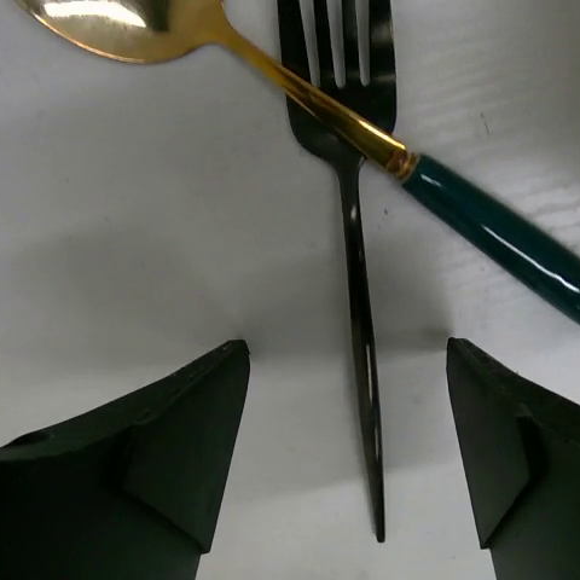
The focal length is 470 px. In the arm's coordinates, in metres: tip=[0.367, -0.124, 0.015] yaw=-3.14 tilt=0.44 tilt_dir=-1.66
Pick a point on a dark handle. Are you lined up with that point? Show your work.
Dark handle: at (363, 332)
Spot straight below the gripper: (343, 345)
Gap right in the image ≈ 0.006 m
Gap up in the image ≈ 0.006 m
Image right, in the arm's axes = (cos(yaw), sin(yaw)) = (cos(-3.14), sin(-3.14)) = (-1.000, -0.002)
Image up, in the arm's axes = (-sin(yaw), cos(yaw)) = (0.002, -1.000)
Move = gap right × image right + gap up × image up = 0.006 × (-1.000, -0.002) + 0.006 × (0.002, -1.000) = (-0.006, -0.006) m
New position = tip + move = (0.367, -0.124) + (-0.006, -0.006) = (0.361, -0.130) m
Distance to move = √((-0.006)² + (-0.006)²) = 0.008 m
Lined up (within 0.02 m)? 0.008 < 0.02, so yes
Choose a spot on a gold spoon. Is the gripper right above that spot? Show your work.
Gold spoon: at (132, 30)
Spot straight below the gripper: (343, 345)
Gap right in the image ≈ -0.046 m
Gap up in the image ≈ 0.088 m
Image right, in the arm's axes = (cos(yaw), sin(yaw)) = (cos(-3.14), sin(-3.14)) = (-1.000, -0.002)
Image up, in the arm's axes = (-sin(yaw), cos(yaw)) = (0.002, -1.000)
Move = gap right × image right + gap up × image up = -0.046 × (-1.000, -0.002) + 0.088 × (0.002, -1.000) = (0.046, -0.088) m
New position = tip + move = (0.367, -0.124) + (0.046, -0.088) = (0.413, -0.212) m
Distance to move = √(0.046² + (-0.088)²) = 0.099 m
Lined up (within 0.02 m)? 0.099 ≥ 0.02, so no
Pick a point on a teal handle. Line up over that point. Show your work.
Teal handle: at (508, 238)
Spot straight below the gripper: (343, 345)
Gap right in the image ≈ 0.045 m
Gap up in the image ≈ 0.038 m
Image right, in the arm's axes = (cos(yaw), sin(yaw)) = (cos(-3.14), sin(-3.14)) = (-1.000, -0.002)
Image up, in the arm's axes = (-sin(yaw), cos(yaw)) = (0.002, -1.000)
Move = gap right × image right + gap up × image up = 0.045 × (-1.000, -0.002) + 0.038 × (0.002, -1.000) = (-0.045, -0.038) m
New position = tip + move = (0.367, -0.124) + (-0.045, -0.038) = (0.322, -0.162) m
Distance to move = √((-0.045)² + (-0.038)²) = 0.059 m
Lined up to begin with (within 0.02 m)? 0.059 ≥ 0.02, so no
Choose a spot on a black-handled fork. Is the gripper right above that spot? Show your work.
Black-handled fork: at (373, 99)
Spot straight below the gripper: (343, 345)
Gap right in the image ≈ 0.009 m
Gap up in the image ≈ 0.073 m
Image right, in the arm's axes = (cos(yaw), sin(yaw)) = (cos(-3.14), sin(-3.14)) = (-1.000, -0.002)
Image up, in the arm's axes = (-sin(yaw), cos(yaw)) = (0.002, -1.000)
Move = gap right × image right + gap up × image up = 0.009 × (-1.000, -0.002) + 0.073 × (0.002, -1.000) = (-0.009, -0.073) m
New position = tip + move = (0.367, -0.124) + (-0.009, -0.073) = (0.358, -0.197) m
Distance to move = √((-0.009)² + (-0.073)²) = 0.074 m
Lined up (within 0.02 m)? 0.074 ≥ 0.02, so no
